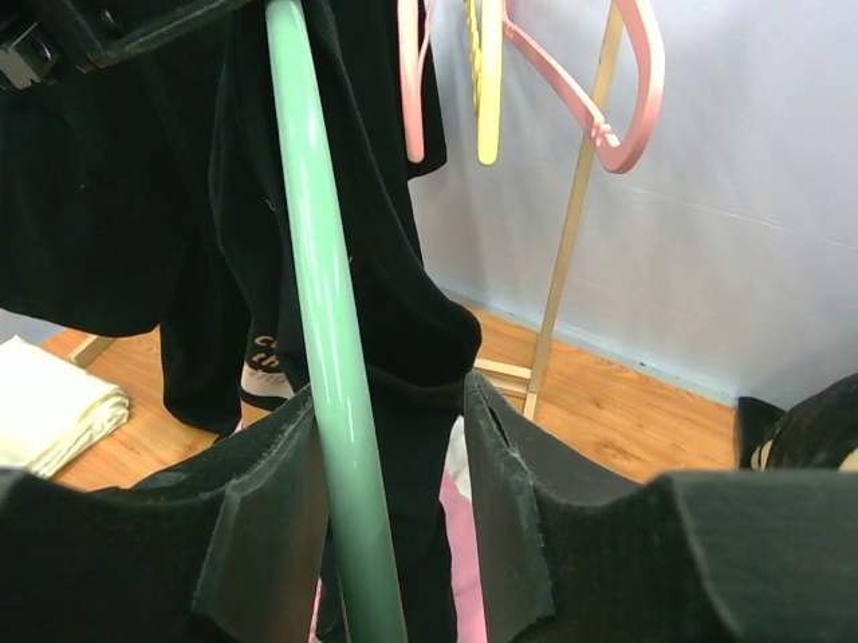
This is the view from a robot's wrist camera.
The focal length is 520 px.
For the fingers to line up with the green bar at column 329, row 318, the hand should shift 1.7 centimetres left.
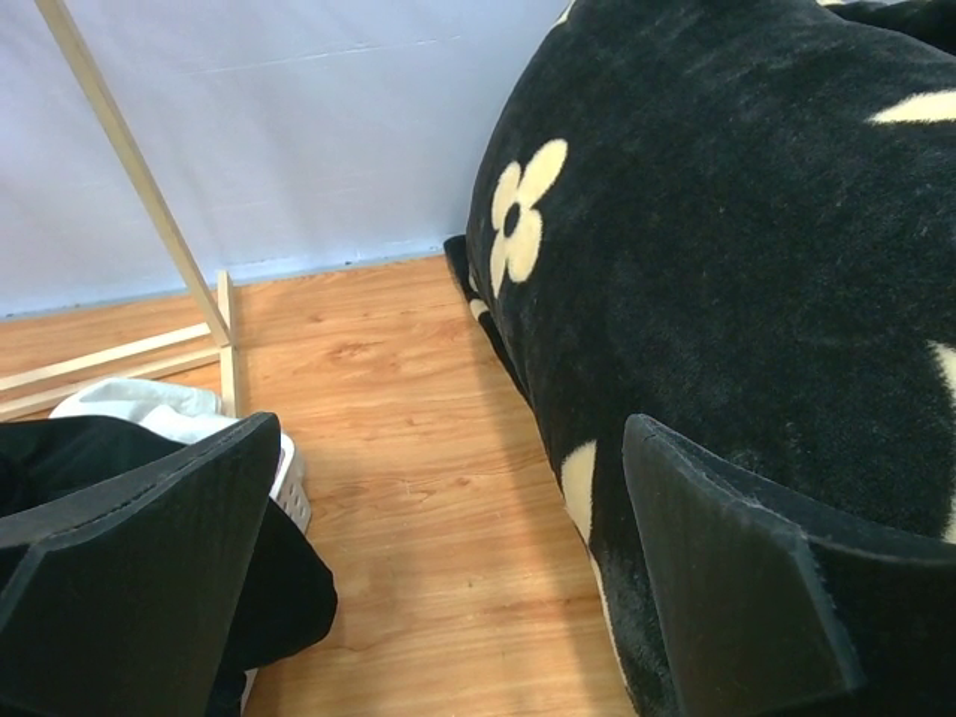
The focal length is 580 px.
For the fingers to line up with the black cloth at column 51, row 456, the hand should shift 23.7 centimetres left.
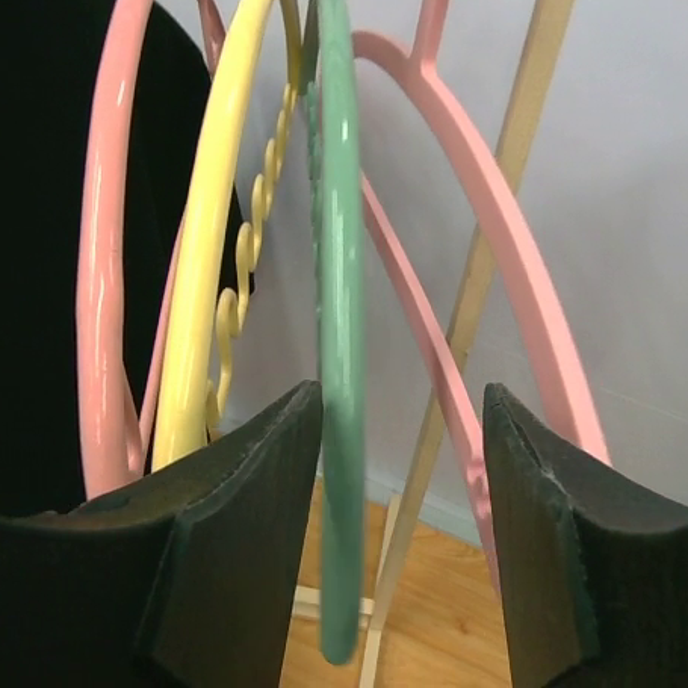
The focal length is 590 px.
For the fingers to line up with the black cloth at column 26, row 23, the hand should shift 20.9 centimetres left.
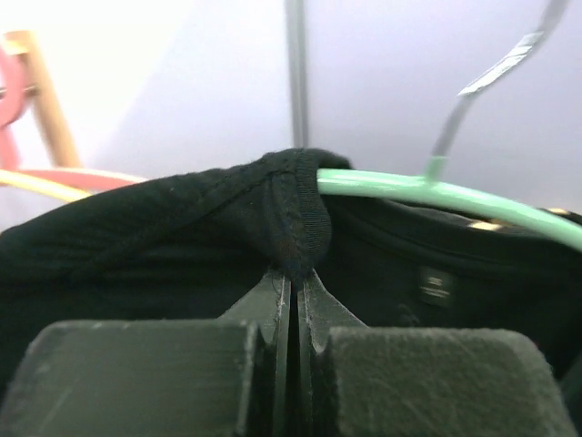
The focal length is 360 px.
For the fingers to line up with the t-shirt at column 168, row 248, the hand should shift 4.7 centimetres left.
